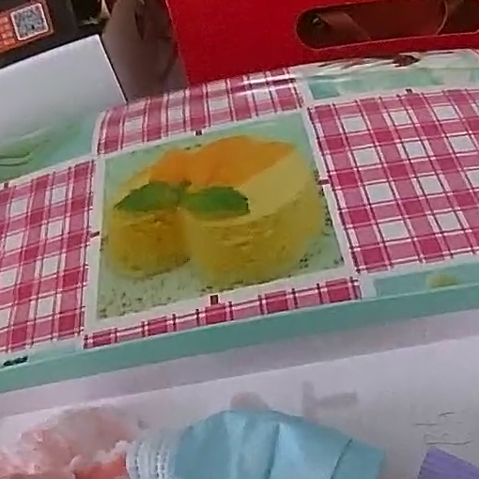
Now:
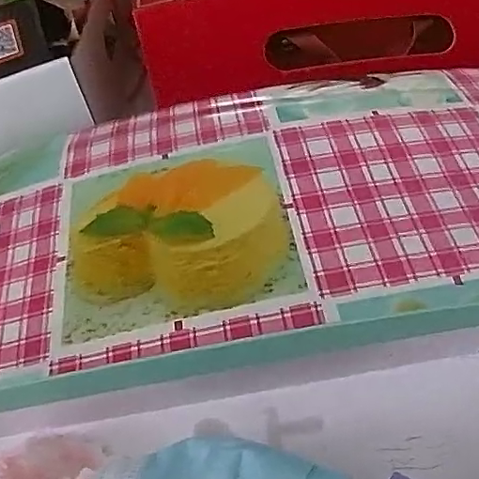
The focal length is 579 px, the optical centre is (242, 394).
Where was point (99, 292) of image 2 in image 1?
[133, 267]
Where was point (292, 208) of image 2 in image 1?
[327, 183]
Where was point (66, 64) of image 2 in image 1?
[97, 42]
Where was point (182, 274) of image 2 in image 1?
[217, 249]
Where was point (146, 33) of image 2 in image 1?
[176, 11]
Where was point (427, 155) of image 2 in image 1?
[461, 133]
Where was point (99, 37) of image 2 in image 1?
[129, 15]
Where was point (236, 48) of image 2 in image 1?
[267, 26]
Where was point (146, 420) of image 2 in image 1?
[181, 393]
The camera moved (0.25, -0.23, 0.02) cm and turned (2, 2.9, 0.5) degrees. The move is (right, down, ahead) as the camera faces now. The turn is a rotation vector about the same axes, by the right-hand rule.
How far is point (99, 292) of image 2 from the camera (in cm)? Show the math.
In image 1: (133, 267)
Lens distortion: too large to triangulate
Depth by eye ≈ 25.9 cm
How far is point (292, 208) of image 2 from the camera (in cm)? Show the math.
In image 1: (327, 183)
Lens distortion: too large to triangulate
Depth by eye ≈ 26.5 cm
